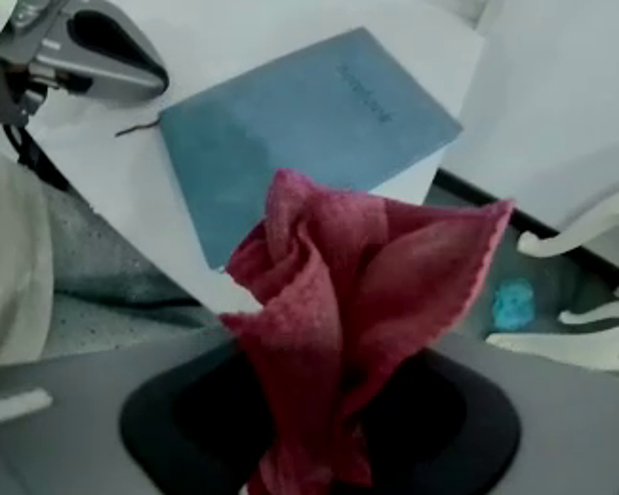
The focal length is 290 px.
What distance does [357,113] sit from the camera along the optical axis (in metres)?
0.20

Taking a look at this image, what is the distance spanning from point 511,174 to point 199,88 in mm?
883

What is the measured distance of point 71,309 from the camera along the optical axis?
11.48 inches

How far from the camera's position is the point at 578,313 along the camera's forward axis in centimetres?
89.6

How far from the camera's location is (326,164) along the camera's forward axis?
0.642 feet

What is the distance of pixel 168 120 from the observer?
0.21 metres

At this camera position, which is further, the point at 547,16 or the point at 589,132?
the point at 589,132

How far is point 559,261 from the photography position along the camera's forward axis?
3.053ft

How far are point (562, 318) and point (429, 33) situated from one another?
116.8cm

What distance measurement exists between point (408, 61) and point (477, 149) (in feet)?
2.13

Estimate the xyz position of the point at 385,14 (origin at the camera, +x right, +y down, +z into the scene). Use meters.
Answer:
(0.083, -0.251, 0.240)

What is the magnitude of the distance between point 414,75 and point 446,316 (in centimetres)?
23.6

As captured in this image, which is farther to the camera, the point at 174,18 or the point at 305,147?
the point at 174,18

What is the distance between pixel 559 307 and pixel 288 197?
1.28m

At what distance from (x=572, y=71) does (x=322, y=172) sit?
617 mm

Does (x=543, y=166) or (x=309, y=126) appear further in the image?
(x=543, y=166)

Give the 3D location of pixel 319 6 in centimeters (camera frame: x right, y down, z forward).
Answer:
(0.8, -26.4, 24.7)

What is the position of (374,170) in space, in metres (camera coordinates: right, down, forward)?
(0.046, -0.053, 0.193)

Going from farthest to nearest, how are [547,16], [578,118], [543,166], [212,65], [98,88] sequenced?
1. [543,166]
2. [578,118]
3. [547,16]
4. [212,65]
5. [98,88]

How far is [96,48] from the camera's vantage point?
0.498 feet

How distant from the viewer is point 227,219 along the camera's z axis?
7.45 inches

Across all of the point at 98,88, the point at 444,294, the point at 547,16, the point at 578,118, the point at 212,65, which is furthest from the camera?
the point at 578,118

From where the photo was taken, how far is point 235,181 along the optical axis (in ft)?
0.64
